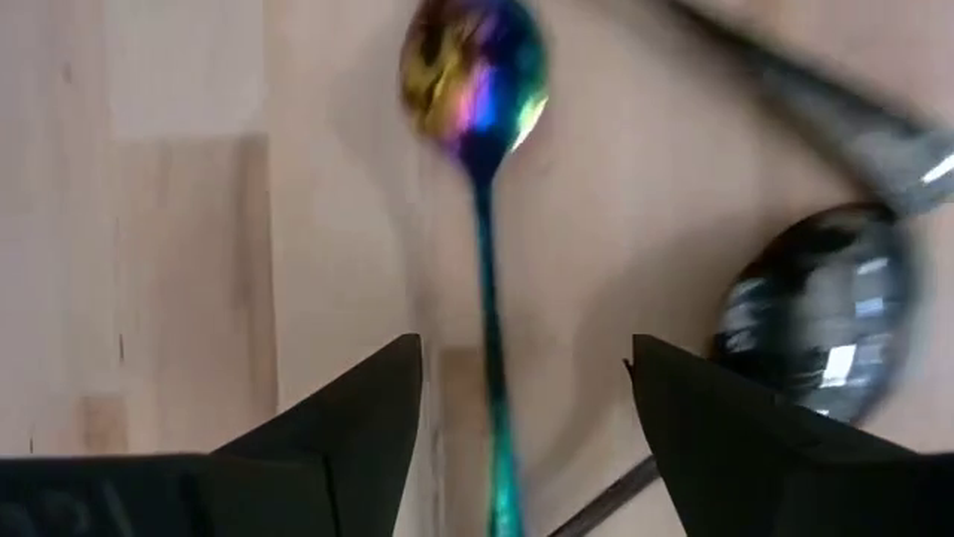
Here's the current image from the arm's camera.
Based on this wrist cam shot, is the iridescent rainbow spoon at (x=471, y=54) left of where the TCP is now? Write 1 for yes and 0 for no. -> 1
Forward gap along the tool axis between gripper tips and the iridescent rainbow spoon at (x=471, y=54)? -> approx. 2.2 cm
